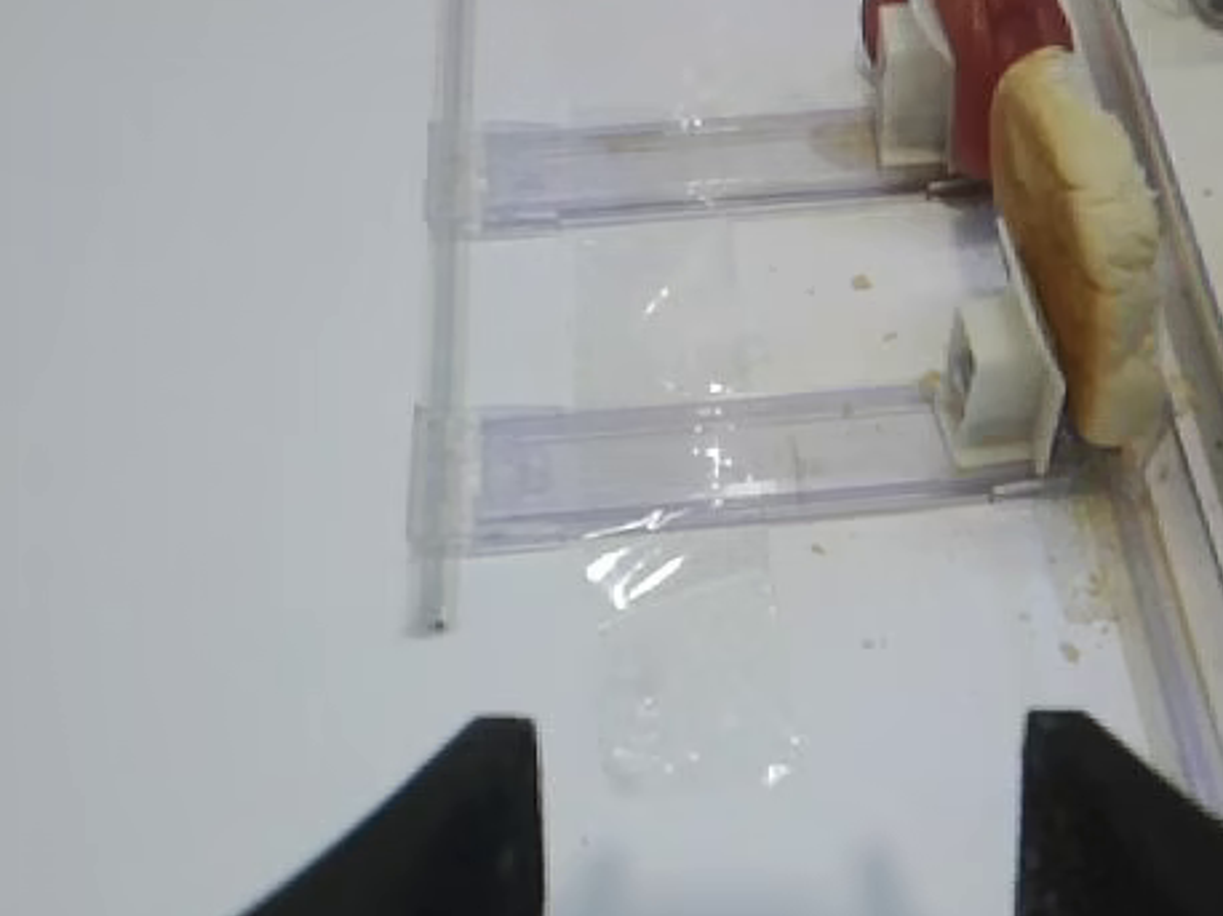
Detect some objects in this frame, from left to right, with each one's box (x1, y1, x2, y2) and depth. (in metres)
clear acrylic rack: [411, 387, 1049, 555], 0.329 m
clear acrylic rack: [454, 109, 943, 238], 0.384 m
white plastic block: [876, 5, 953, 168], 0.349 m
white plastic block: [937, 222, 1065, 475], 0.298 m
bread slice: [991, 48, 1164, 449], 0.262 m

